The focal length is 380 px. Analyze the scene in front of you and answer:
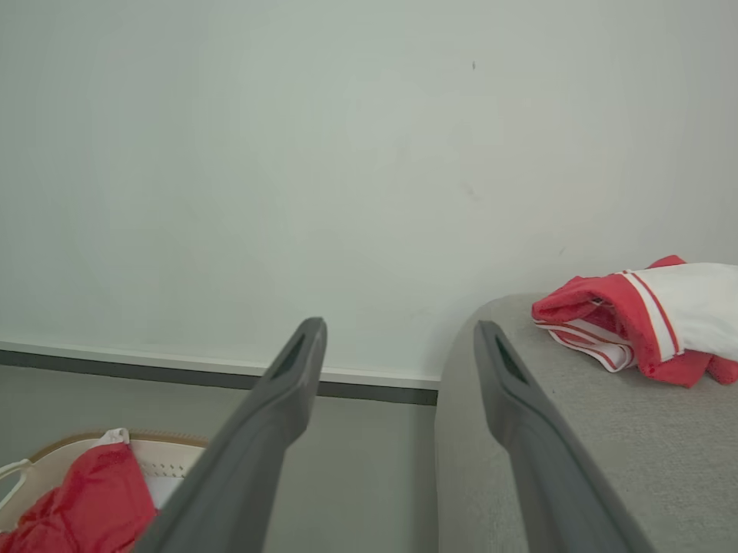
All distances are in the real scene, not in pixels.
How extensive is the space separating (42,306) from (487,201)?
2.779 feet

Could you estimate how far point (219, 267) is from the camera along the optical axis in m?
0.671

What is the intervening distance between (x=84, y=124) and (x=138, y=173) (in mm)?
98

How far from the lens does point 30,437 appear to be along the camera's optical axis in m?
0.657

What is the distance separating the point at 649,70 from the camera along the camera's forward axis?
0.464 metres

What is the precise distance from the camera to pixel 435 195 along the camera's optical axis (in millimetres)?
573

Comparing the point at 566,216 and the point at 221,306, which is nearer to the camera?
the point at 566,216

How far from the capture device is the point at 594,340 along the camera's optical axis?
1.106 ft

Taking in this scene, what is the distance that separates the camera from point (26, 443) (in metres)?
0.645

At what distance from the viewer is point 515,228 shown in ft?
1.889

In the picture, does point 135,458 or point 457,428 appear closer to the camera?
point 457,428

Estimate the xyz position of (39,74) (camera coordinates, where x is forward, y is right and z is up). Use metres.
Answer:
(0.575, -0.475, 0.291)

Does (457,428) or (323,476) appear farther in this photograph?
(323,476)

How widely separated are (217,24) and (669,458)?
67.1 centimetres

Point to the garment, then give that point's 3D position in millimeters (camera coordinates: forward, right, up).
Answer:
[652,318], at (277, 226, -33)

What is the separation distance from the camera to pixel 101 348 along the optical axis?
78.1 centimetres

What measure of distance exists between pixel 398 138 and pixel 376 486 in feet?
1.771

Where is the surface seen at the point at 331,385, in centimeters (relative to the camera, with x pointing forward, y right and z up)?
(74.4, -7.7, -21.9)
